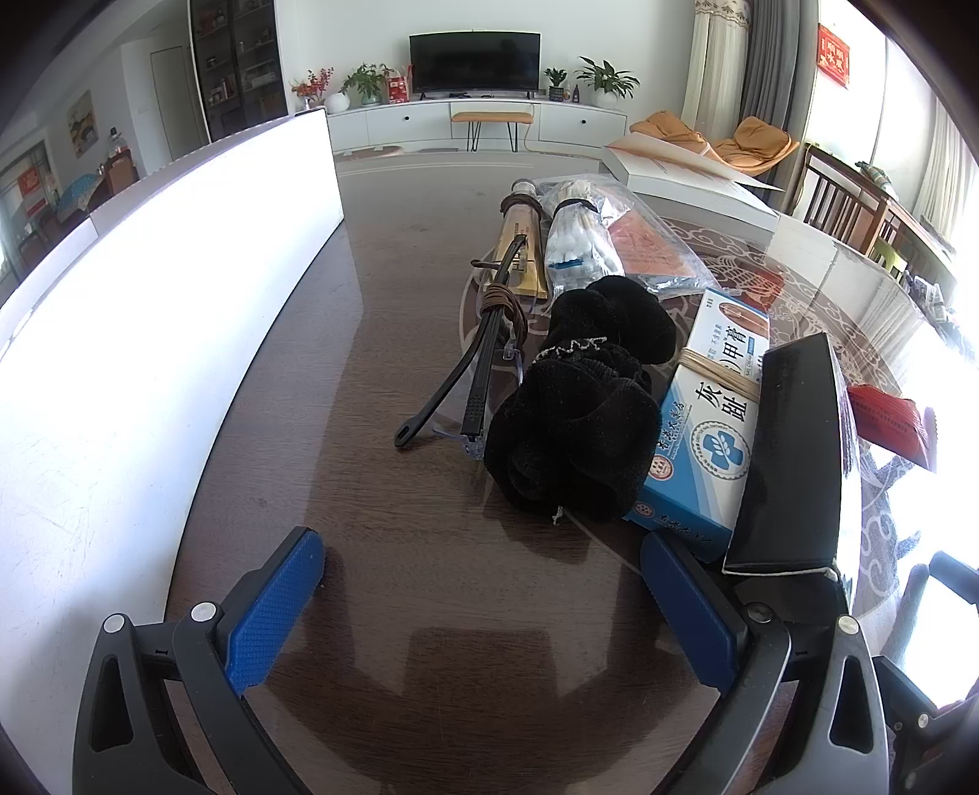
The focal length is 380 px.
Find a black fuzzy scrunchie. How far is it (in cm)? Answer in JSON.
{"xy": [582, 416], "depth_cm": 8.5}
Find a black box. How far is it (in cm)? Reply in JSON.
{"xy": [796, 459], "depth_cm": 7.7}
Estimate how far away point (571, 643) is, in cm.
8.8
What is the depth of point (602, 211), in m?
0.189
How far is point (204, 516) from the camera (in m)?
0.109
